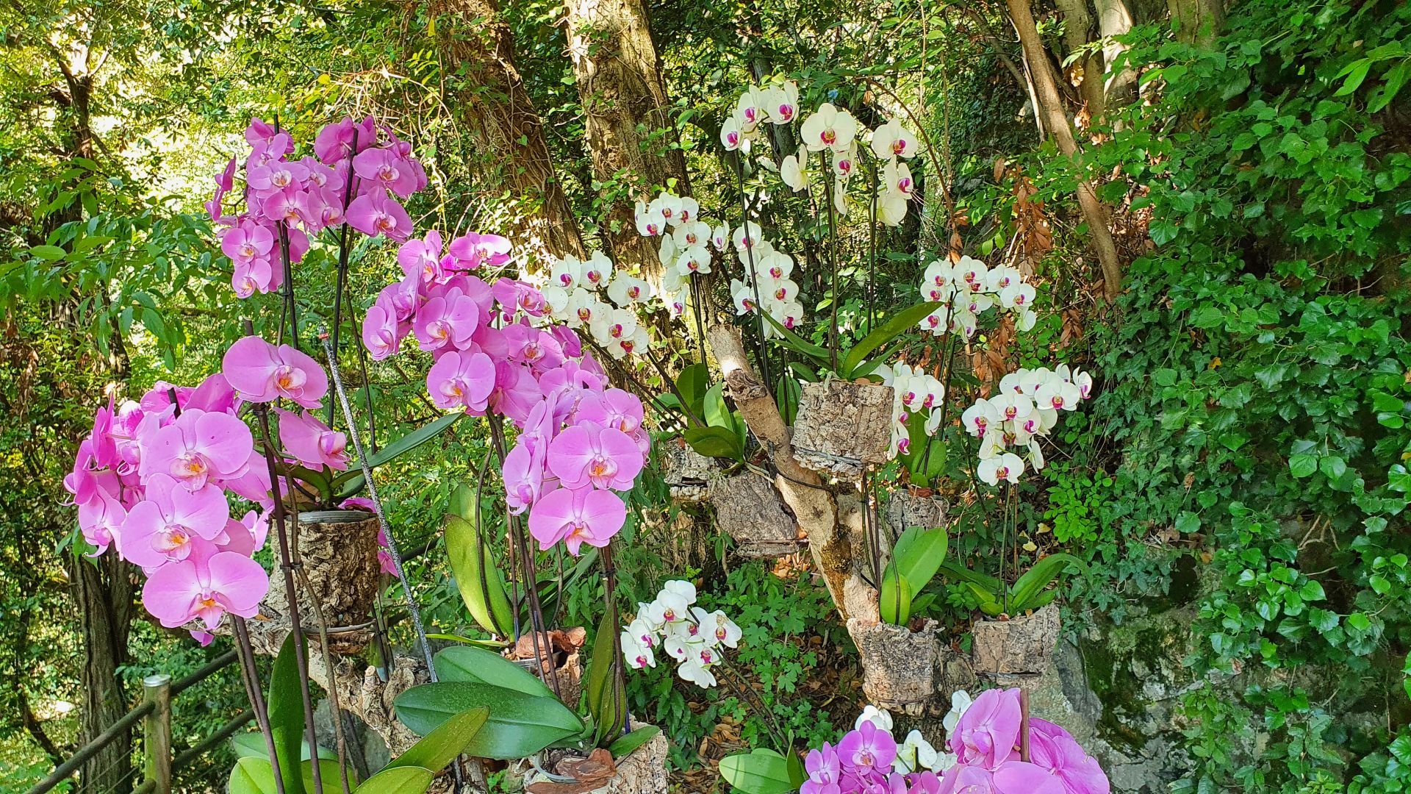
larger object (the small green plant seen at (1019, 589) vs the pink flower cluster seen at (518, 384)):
pink flower cluster
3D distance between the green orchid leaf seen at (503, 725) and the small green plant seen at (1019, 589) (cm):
84.1
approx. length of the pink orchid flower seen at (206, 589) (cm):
8.8
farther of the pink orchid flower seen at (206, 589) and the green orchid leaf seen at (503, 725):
green orchid leaf
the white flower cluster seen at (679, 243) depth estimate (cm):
134.9
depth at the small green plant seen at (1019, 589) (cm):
137.8
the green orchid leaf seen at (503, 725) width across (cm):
6.1
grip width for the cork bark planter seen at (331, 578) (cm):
9.1
